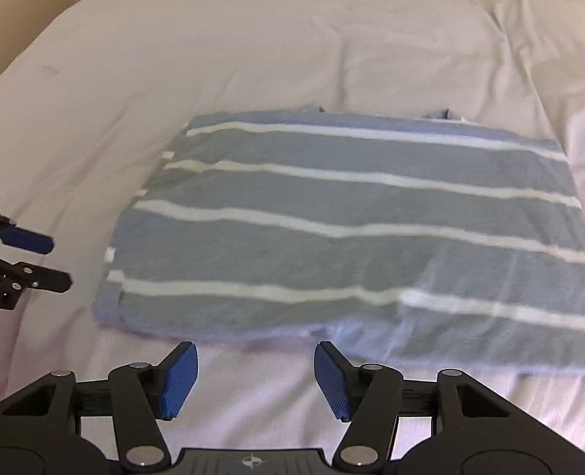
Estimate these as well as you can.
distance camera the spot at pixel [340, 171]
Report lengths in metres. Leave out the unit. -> 0.360
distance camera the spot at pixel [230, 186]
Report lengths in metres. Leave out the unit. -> 0.349
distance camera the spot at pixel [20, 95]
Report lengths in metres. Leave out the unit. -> 0.556
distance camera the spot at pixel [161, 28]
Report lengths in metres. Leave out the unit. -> 0.591
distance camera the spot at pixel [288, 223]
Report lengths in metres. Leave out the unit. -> 0.317
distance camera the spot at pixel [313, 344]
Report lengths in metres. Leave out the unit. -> 0.253
